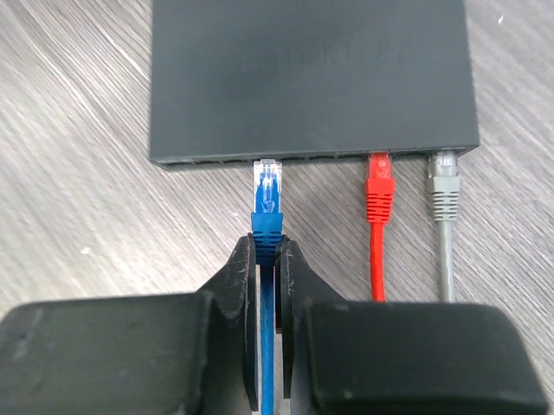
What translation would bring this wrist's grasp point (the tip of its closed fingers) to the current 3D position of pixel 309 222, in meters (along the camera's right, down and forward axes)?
(0.019, -0.010, 0.031)

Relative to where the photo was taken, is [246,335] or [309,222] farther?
[309,222]

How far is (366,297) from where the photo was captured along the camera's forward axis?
0.572ft

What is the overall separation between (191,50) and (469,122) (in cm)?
13.9

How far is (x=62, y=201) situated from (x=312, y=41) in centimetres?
16.0

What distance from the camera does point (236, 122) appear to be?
163 mm

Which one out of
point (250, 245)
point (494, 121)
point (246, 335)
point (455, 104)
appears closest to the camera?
point (246, 335)

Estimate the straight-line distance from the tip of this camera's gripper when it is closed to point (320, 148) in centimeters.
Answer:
5.2

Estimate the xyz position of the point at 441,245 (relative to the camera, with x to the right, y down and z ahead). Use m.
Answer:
(0.081, 0.019, 0.168)

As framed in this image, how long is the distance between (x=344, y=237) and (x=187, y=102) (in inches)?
4.14

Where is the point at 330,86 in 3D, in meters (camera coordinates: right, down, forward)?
(0.025, -0.058, 0.163)

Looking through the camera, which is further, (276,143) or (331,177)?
(331,177)

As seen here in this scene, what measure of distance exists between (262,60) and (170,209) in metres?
0.092

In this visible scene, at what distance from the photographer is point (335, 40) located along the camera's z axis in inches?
6.55

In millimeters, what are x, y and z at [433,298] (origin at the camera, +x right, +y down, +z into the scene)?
(79, 47, 173)

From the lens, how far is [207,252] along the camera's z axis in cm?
18.1

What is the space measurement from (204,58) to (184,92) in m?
0.020

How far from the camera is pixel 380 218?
0.536 ft

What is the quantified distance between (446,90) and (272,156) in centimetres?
8.9

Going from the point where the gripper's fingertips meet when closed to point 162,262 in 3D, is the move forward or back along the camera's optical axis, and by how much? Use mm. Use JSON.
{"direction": "forward", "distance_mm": 32}

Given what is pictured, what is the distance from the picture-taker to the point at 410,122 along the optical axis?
0.159m

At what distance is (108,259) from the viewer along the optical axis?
7.22 inches

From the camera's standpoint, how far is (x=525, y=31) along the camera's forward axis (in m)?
0.188

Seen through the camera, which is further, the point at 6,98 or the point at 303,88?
the point at 6,98

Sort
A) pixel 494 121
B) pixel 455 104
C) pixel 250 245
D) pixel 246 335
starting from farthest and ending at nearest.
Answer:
pixel 494 121 → pixel 455 104 → pixel 250 245 → pixel 246 335

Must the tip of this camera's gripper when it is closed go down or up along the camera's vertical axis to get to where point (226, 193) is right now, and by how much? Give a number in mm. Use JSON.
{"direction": "up", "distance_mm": 25}

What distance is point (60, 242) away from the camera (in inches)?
7.32
